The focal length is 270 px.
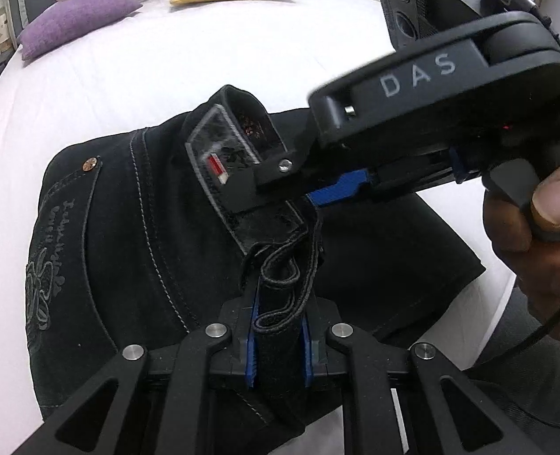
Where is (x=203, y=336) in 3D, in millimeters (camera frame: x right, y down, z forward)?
(-22, 32, 73)

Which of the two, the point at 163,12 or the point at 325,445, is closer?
the point at 325,445

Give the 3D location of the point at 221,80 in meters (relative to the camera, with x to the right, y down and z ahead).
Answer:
(-0.091, -0.226, 0.374)

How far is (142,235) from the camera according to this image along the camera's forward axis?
0.576ft

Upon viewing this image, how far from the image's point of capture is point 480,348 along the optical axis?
0.19m

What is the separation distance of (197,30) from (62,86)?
0.34 m

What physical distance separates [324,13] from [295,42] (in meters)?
0.41

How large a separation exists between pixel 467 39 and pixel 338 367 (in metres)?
0.10

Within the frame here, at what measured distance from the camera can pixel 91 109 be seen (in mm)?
313

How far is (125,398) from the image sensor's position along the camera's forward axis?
0.05 m

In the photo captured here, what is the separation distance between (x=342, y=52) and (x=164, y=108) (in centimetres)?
41.6

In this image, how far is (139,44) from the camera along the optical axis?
45.7 centimetres

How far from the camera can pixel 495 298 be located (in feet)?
0.71

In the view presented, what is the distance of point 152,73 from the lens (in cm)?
37.7

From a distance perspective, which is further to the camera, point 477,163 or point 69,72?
point 69,72

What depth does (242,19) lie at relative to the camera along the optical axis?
58.0 centimetres

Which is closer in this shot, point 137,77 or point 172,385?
point 172,385

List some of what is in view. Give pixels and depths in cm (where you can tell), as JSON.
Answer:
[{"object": "white bed", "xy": [197, 55], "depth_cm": 42.5}, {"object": "purple pillow", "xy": [74, 18]}]
